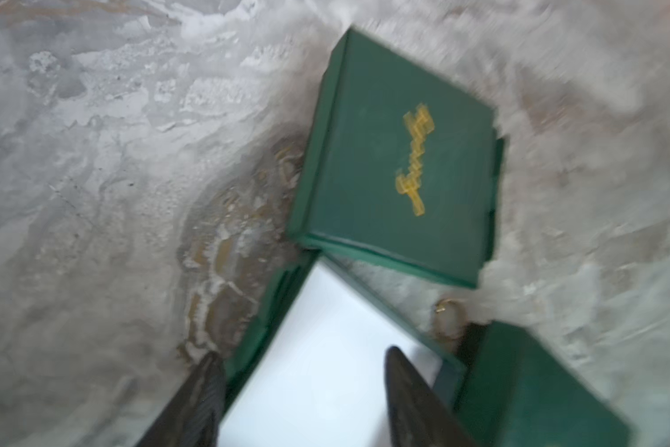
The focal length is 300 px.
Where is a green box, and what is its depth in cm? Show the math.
Pixel: (401, 132)
Opposite edges: (381, 264), (432, 73)
Span in pixels = √((432 − 381)² + (264 − 73)²) = 198 px
Actual span ≈ 8.2 cm
Distance from the camera = focal length × actual span / span in pixels = 300 × 8.2 / 198 = 12.4 cm
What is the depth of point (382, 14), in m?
0.177
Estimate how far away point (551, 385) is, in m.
0.134
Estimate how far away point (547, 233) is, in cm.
20.1
